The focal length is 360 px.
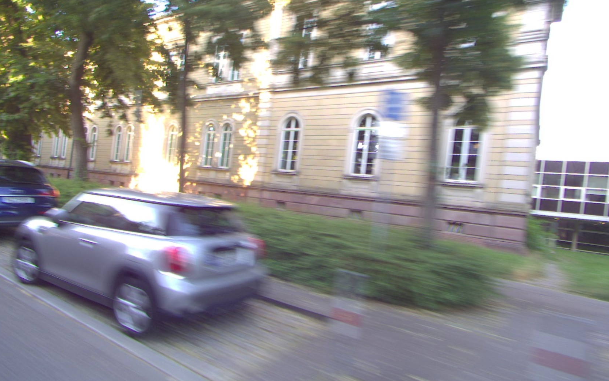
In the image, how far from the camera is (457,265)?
221 inches

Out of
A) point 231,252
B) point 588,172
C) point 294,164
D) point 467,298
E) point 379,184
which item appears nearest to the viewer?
point 231,252

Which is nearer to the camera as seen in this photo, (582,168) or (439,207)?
(439,207)

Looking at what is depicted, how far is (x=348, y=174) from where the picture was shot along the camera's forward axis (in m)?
20.2

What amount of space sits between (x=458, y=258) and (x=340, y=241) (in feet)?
6.40

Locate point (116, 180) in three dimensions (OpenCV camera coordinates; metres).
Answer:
(-17.48, -0.85, 33.77)

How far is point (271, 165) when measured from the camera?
76.4ft

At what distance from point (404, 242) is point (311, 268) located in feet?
5.17

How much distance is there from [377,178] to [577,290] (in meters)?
11.6

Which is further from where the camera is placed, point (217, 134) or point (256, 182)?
point (217, 134)

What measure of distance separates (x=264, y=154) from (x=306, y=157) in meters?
3.22

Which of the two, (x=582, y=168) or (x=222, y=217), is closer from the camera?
(x=222, y=217)

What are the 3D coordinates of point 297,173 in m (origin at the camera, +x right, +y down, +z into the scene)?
(-0.43, -0.97, 21.90)

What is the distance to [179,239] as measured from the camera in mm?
3625

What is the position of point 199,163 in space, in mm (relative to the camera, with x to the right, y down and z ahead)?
(-8003, -1951, 27813)

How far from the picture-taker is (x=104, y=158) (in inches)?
1395

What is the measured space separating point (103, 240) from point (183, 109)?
6.17 metres

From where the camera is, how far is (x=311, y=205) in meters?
21.2

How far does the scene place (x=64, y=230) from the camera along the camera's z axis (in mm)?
4429

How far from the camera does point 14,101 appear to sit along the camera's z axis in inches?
592

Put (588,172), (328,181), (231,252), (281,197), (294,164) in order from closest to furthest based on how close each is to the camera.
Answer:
(231,252)
(328,181)
(281,197)
(294,164)
(588,172)

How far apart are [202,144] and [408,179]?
16448 mm

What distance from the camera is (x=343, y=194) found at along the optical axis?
20.1 m
